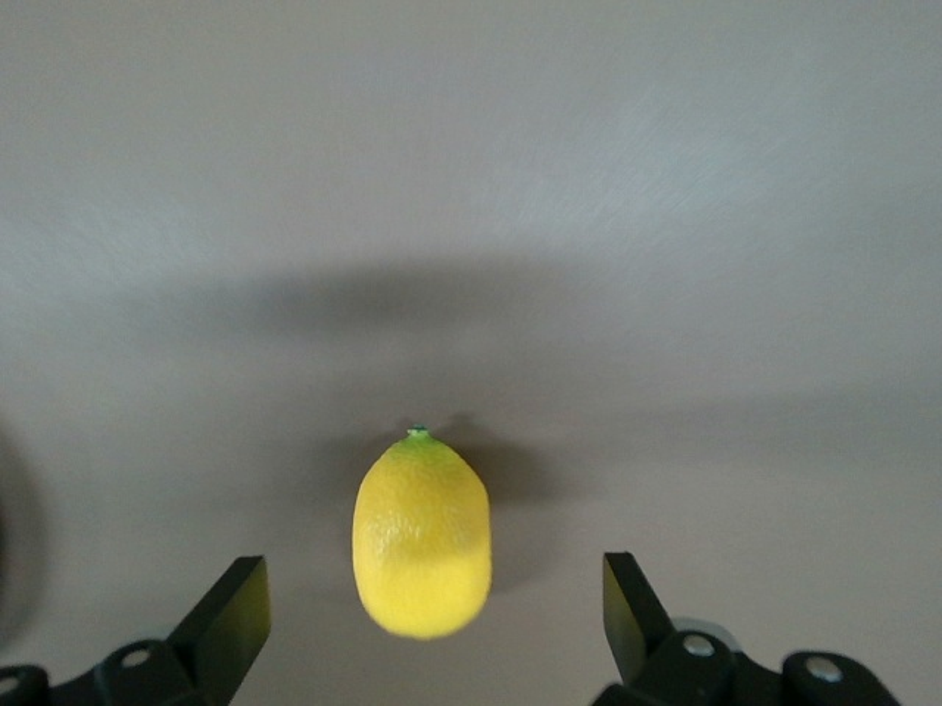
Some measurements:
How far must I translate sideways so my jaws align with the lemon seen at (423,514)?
left 0.009 m

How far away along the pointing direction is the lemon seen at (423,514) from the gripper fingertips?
0.063 m

